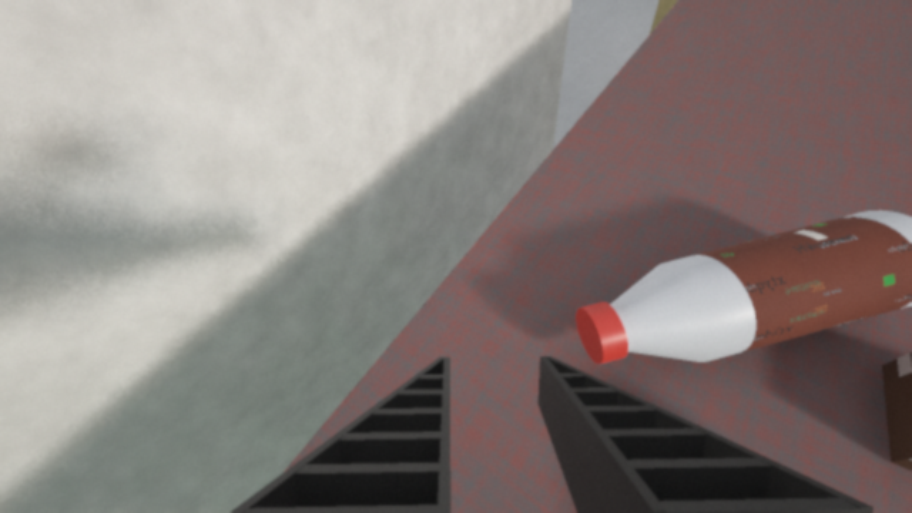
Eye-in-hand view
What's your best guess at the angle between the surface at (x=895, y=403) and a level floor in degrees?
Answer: 90
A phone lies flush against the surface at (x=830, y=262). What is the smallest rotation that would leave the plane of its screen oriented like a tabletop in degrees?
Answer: 12
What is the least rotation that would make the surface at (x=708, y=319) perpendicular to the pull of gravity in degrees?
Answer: 42
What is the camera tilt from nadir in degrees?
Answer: 38
